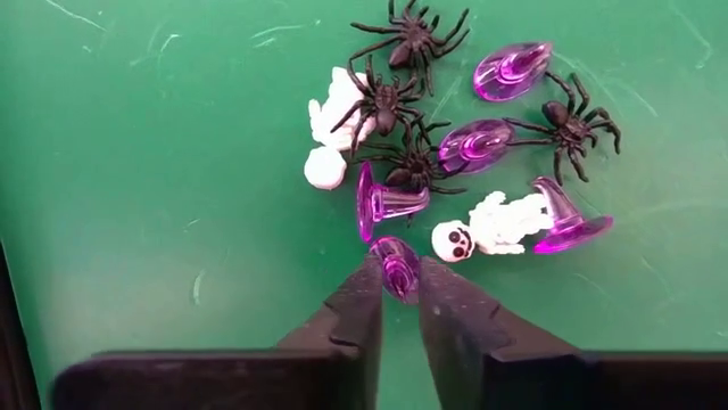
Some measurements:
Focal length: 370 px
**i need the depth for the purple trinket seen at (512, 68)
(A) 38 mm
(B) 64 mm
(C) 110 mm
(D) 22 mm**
C

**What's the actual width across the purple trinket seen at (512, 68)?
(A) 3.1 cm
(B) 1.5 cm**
B

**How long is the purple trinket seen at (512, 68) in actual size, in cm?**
2.5 cm

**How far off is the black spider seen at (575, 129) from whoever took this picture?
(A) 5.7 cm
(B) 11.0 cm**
B

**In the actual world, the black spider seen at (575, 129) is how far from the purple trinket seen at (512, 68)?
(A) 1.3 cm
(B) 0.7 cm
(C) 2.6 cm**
C

